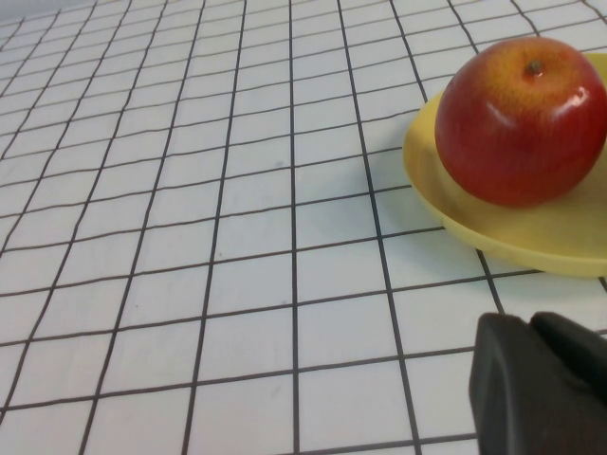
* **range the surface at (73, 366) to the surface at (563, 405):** 27 centimeters
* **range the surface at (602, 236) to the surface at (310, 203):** 16 centimeters
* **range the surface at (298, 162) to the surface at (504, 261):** 16 centimeters
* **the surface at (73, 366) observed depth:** 29 centimeters
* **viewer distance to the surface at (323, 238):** 33 centimeters
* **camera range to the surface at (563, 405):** 7 centimeters
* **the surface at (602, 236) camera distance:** 28 centimeters
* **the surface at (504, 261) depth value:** 29 centimeters
